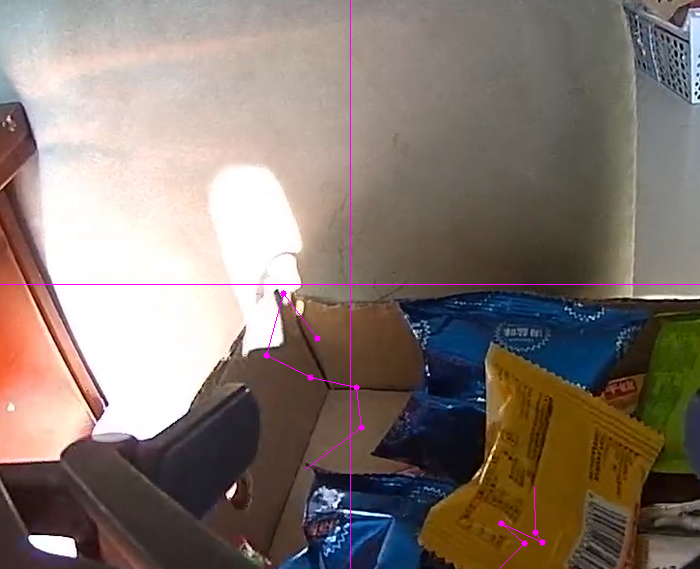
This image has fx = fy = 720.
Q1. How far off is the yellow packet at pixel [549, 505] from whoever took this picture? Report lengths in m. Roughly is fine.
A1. 0.18m

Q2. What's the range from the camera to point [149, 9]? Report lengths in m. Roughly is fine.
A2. 0.28m

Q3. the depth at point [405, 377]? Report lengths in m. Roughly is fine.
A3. 0.35m

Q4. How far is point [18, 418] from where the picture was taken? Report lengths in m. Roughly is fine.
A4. 0.35m

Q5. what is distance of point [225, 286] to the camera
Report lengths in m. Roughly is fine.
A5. 0.36m

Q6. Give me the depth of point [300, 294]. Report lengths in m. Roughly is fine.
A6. 0.35m

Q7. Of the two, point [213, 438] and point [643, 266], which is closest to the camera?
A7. point [213, 438]

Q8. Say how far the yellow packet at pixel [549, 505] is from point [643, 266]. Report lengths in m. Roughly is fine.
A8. 0.82m

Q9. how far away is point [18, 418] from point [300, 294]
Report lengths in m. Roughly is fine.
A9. 0.17m

